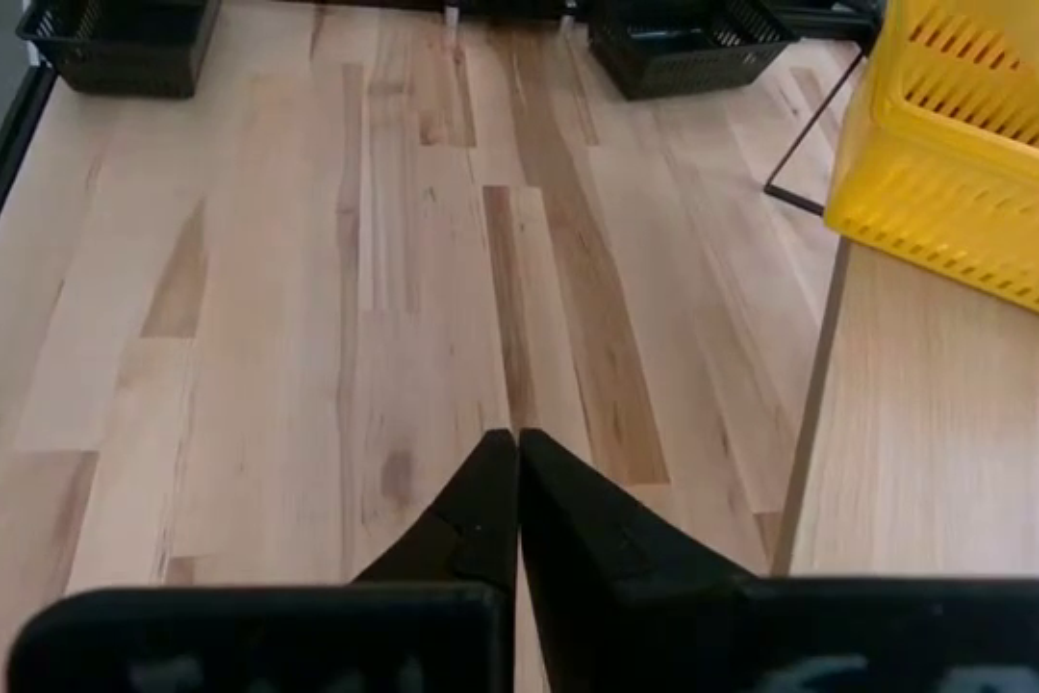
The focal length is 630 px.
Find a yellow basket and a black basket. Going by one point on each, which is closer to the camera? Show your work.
Yellow basket: pixel (947, 181), depth ≈ 22.6 cm
Black basket: pixel (701, 31), depth ≈ 59.5 cm
Depths: 22.6 < 59.5
Closer: yellow basket
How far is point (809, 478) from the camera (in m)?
0.200
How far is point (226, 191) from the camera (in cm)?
43.4
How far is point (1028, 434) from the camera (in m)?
0.223
